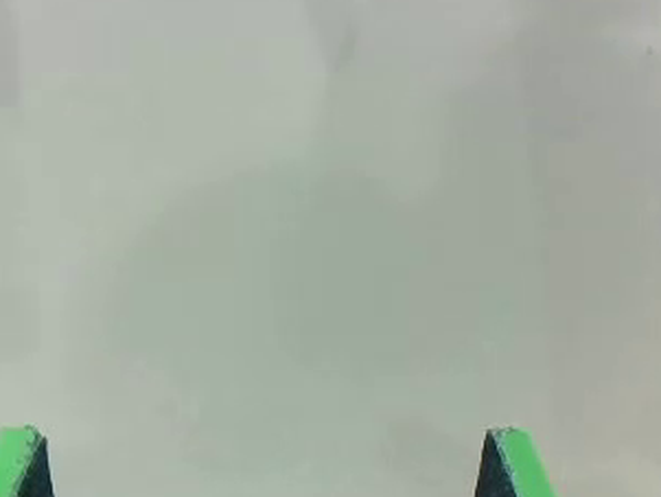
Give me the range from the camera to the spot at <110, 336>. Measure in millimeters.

229 mm or so.

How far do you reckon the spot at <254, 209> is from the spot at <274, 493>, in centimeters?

Somewhere around 10.1 cm.

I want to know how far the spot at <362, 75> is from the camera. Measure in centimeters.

Roughly 22.1 cm from the viewpoint.

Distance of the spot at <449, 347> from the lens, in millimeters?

Estimated at 257 mm.

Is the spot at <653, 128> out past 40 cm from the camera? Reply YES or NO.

NO

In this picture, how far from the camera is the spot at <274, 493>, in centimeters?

Maybe 26.1 cm.

